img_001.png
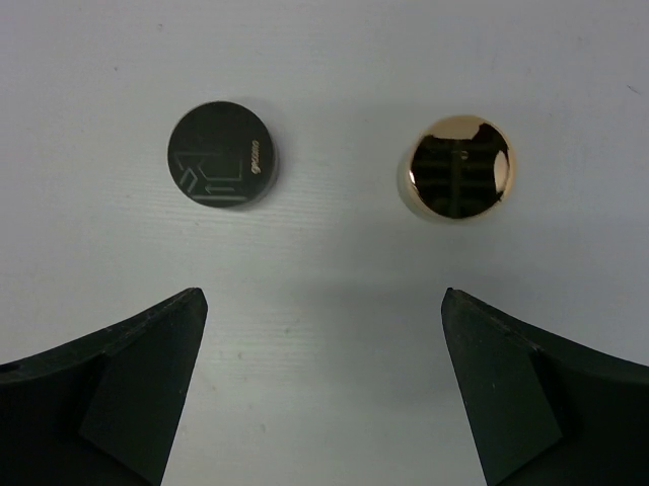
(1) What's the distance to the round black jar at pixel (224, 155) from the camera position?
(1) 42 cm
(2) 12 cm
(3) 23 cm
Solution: 3
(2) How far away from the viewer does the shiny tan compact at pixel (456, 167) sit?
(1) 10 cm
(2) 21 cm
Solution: 2
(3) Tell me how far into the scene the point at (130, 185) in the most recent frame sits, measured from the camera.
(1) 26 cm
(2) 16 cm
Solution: 1
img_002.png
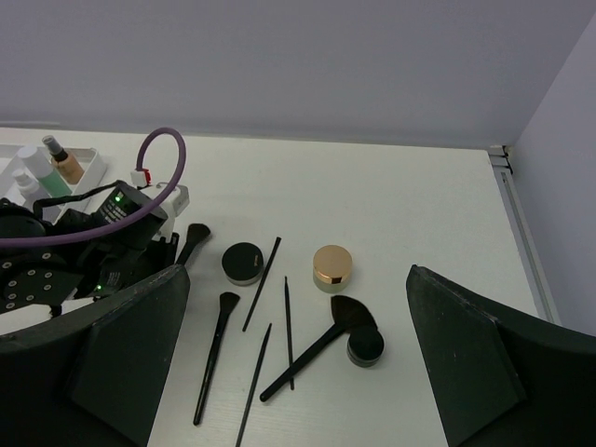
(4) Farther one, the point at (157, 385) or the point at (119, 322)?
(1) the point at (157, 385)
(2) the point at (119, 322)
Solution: 1
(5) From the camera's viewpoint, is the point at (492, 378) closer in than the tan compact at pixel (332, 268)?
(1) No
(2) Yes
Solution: 2
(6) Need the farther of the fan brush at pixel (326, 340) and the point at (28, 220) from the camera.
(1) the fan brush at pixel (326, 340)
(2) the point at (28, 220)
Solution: 1
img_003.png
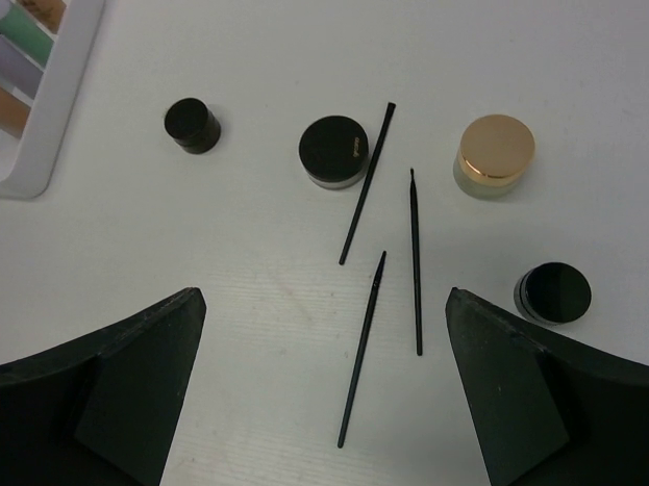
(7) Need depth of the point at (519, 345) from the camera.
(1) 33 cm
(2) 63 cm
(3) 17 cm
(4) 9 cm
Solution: 4
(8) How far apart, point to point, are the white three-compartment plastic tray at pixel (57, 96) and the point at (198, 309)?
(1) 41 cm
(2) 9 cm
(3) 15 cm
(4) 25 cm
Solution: 1
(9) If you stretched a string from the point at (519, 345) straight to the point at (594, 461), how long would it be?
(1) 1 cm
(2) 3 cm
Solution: 2
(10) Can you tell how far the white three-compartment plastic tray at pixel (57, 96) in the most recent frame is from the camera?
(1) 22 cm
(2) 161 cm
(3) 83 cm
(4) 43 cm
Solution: 4
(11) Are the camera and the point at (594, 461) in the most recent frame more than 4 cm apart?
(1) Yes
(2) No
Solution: 1
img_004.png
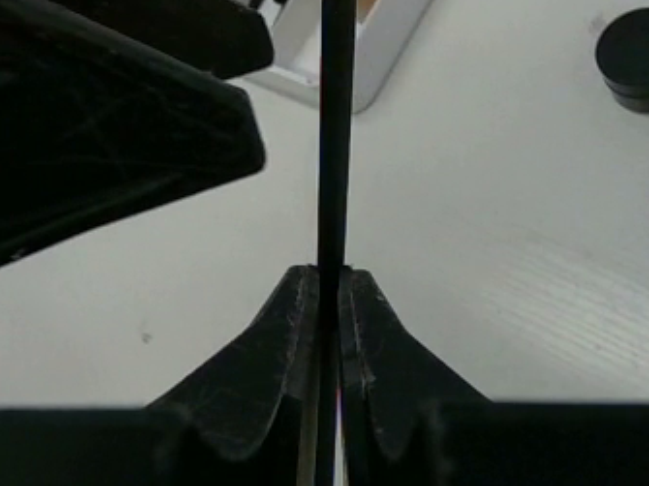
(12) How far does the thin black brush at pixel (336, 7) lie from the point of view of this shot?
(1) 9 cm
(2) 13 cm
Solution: 2
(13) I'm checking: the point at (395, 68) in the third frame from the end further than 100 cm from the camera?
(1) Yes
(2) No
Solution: 2
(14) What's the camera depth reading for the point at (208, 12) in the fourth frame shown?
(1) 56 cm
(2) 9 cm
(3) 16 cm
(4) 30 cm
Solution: 3
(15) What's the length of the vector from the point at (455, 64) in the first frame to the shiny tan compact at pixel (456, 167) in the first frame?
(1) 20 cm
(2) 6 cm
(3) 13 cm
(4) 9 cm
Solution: 4
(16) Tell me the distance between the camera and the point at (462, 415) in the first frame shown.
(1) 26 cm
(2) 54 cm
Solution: 1
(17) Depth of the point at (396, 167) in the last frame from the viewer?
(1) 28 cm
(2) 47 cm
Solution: 2
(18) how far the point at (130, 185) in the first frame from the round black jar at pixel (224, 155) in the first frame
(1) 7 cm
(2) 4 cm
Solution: 1
